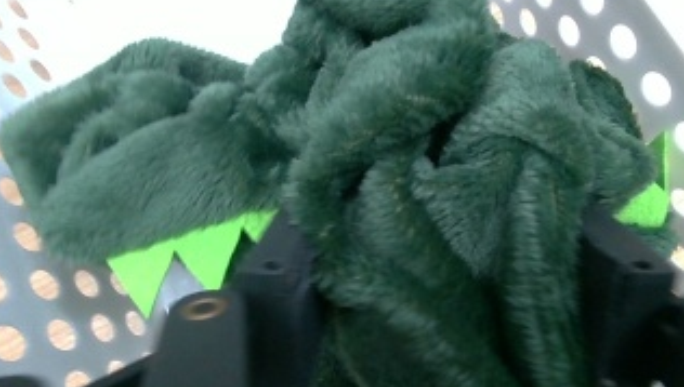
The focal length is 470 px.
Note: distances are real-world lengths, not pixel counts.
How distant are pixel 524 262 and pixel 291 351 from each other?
4.1 cm

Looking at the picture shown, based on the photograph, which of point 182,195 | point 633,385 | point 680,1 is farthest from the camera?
point 680,1

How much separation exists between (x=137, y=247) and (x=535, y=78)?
88mm

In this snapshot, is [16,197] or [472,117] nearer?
[472,117]

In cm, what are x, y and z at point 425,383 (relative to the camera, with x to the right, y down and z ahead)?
(1.4, 3.2, 7.6)

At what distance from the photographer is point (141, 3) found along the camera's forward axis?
19.4 centimetres

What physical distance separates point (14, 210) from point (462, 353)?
4.09 inches

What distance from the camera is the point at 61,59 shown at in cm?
19.1

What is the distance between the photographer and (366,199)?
8.3 cm

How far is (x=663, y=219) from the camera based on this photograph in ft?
0.33

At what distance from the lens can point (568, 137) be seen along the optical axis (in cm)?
7.7

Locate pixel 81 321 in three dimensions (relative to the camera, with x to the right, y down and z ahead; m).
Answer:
(-0.071, 0.035, 0.134)

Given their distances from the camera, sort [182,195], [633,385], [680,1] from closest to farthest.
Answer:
[633,385] → [182,195] → [680,1]

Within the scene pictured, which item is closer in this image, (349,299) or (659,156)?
(349,299)

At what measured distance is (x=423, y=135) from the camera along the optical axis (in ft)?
0.28

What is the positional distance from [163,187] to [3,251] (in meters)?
0.05

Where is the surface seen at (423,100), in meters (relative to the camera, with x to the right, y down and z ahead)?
(0.014, -0.016, 0.081)

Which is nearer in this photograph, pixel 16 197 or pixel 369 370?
pixel 369 370

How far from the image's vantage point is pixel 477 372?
0.07m

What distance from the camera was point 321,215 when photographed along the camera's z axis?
8.6 centimetres

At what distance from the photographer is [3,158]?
120 mm

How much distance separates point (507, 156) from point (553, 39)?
78mm

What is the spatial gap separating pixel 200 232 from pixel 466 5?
0.235ft
